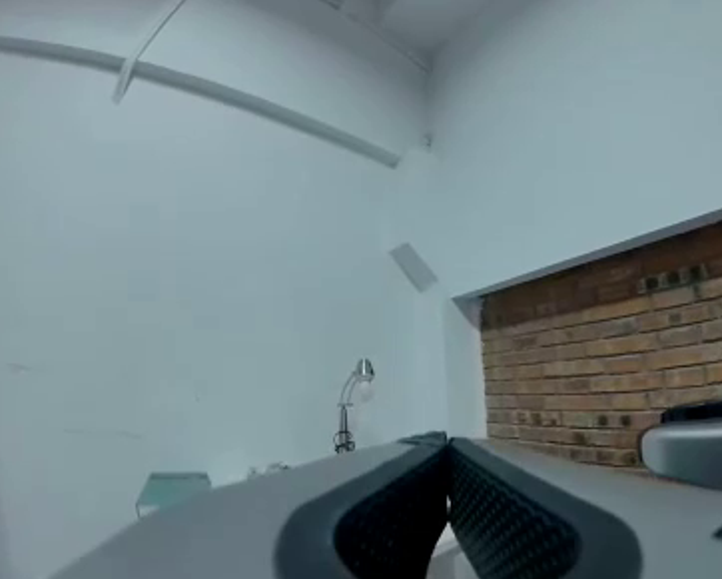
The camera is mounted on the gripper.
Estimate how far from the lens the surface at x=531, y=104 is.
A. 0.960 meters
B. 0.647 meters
A
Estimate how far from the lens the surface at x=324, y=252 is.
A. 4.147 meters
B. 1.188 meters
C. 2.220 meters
B
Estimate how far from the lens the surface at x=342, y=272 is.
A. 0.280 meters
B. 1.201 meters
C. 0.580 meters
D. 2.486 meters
B
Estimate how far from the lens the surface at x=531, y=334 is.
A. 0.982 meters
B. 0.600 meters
A
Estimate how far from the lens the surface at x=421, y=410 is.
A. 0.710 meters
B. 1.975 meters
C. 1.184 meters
C
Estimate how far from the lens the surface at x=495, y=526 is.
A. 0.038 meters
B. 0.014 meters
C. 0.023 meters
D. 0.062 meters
D
